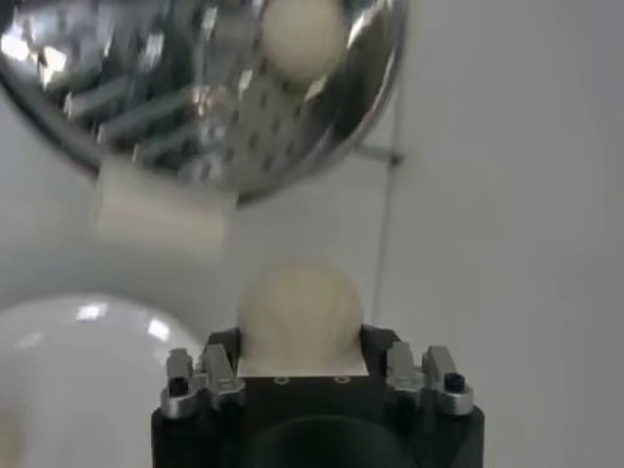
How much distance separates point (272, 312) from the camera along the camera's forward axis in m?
0.219

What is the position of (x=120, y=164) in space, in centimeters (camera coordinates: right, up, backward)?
(-11.4, 4.1, -24.1)

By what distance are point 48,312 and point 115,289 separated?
0.214 ft

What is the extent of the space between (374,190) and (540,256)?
337 mm

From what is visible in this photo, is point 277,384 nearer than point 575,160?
Yes

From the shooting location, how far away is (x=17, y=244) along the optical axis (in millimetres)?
374

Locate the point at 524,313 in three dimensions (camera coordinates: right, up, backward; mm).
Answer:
(335, -126, -682)

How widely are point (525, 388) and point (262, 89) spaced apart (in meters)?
0.615

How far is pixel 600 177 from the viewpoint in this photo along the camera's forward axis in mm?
795

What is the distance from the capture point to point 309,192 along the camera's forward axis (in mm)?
524

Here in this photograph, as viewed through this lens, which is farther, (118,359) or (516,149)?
(516,149)

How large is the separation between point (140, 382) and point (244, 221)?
0.204 meters

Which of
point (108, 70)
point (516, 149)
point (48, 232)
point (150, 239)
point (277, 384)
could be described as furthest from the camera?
point (516, 149)

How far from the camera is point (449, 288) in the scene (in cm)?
61.5

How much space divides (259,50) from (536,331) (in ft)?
2.019

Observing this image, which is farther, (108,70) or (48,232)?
(48,232)

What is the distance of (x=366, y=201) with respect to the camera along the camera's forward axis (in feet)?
1.844

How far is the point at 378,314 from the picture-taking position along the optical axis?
0.554m

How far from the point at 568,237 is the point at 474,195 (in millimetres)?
222

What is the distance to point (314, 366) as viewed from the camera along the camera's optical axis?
21.0cm

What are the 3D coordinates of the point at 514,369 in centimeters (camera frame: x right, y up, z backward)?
(31.2, -21.0, -66.5)

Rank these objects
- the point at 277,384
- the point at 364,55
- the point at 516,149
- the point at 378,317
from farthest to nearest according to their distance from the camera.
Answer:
1. the point at 516,149
2. the point at 378,317
3. the point at 364,55
4. the point at 277,384

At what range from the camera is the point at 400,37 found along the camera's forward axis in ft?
1.098
